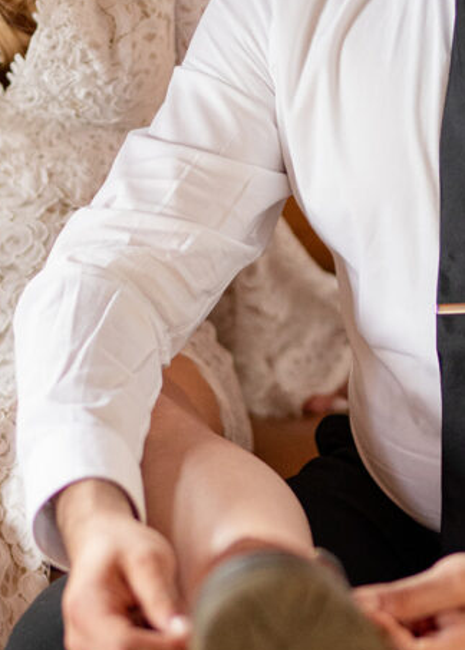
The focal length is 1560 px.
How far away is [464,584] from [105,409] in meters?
0.35

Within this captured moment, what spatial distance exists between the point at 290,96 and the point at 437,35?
151 mm

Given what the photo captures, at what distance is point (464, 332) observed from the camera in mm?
1319

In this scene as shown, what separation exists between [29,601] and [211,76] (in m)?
0.55

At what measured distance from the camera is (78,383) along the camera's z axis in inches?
51.2

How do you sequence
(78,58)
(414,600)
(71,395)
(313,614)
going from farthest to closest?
(78,58) → (71,395) → (414,600) → (313,614)

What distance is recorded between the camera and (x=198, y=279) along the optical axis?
146 cm

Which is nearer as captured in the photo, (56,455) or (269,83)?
(56,455)

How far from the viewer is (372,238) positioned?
140cm

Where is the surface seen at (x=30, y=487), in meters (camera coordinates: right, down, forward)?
(-0.16, 0.13, 1.26)

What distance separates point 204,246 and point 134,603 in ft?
1.37

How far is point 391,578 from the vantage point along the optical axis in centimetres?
145

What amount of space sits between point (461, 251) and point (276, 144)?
26 centimetres

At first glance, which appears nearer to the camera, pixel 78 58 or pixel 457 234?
pixel 457 234

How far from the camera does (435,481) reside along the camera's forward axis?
4.75ft

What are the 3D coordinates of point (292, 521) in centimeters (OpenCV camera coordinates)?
(5, 15, 123)

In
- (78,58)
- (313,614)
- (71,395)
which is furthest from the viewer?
(78,58)

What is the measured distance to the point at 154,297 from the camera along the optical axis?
1419 millimetres

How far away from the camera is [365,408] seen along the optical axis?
1510 mm

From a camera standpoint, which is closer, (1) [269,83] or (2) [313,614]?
(2) [313,614]

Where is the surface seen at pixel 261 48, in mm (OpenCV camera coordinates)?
(28, -264, 1472)

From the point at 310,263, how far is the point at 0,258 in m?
0.41

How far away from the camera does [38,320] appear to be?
1370 millimetres
